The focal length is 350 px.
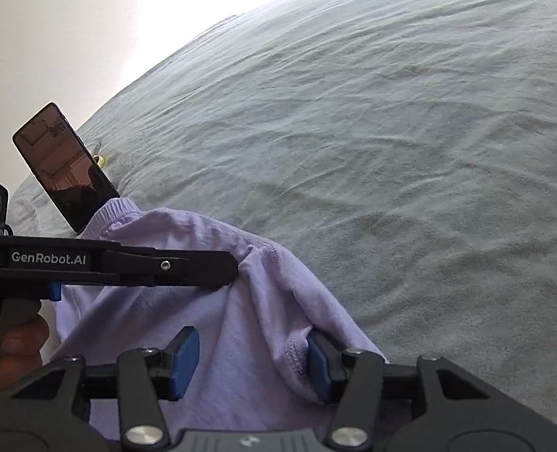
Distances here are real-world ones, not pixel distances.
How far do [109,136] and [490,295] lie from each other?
745 mm

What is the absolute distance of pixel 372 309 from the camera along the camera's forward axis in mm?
152

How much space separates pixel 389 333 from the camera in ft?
0.460

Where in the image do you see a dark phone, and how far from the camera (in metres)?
(66,164), 0.376 metres

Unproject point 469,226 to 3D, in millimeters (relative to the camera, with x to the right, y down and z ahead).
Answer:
(96, -1, 156)

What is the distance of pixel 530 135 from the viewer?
0.173 metres

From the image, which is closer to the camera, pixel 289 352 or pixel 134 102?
pixel 289 352

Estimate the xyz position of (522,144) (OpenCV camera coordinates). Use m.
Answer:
(0.151, -0.053, 0.172)

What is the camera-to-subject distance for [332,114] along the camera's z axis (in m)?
0.286

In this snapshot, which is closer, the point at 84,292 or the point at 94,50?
the point at 84,292

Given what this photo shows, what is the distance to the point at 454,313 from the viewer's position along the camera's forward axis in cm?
13.2

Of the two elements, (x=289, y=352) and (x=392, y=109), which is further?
(x=392, y=109)

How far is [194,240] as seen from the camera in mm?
232

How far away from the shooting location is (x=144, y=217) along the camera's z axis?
27.3cm

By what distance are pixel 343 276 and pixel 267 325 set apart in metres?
0.052

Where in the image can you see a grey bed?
(409, 127)

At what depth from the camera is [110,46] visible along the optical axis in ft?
4.530

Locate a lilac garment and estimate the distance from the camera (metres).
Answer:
(244, 296), 0.162 metres

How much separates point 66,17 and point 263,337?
1755mm

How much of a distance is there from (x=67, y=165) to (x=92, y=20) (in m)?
1.413
